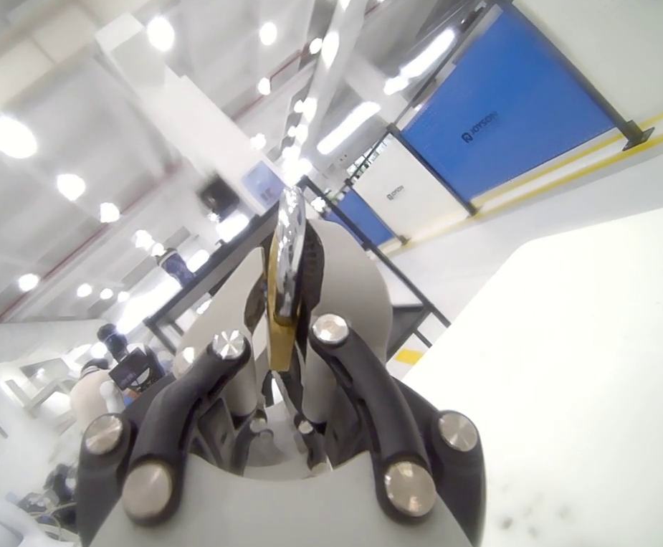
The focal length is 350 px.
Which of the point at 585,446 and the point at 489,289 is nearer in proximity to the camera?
the point at 585,446

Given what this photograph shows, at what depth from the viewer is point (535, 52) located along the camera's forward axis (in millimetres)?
1925

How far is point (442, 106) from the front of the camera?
2.533 metres

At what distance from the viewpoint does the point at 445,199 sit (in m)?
3.208

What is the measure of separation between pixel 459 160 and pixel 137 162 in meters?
4.211

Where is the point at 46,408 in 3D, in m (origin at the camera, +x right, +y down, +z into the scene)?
(-4.648, 2.242, 5.093)

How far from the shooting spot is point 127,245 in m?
5.729

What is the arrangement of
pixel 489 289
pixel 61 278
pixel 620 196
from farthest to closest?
pixel 61 278 → pixel 620 196 → pixel 489 289

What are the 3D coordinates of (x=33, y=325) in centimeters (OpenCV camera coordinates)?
(-490.3, 87.1, 507.7)

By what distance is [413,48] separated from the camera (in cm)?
637.2

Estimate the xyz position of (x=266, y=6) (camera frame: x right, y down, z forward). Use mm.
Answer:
(-810, -3386, 4048)

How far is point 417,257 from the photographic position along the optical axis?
3.489 metres

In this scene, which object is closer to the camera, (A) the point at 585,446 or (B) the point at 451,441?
(B) the point at 451,441

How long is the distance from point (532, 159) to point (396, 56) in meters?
5.252

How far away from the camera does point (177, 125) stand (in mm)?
3417

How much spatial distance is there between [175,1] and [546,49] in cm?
334.7

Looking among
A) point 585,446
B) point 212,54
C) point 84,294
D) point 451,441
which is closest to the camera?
point 451,441

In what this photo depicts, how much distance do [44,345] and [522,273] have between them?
279.06 inches

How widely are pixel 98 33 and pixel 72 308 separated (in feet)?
16.616

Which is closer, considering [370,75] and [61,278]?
[61,278]

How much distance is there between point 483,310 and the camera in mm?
600

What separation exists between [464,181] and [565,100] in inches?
39.70

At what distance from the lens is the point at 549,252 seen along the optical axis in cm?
57.5
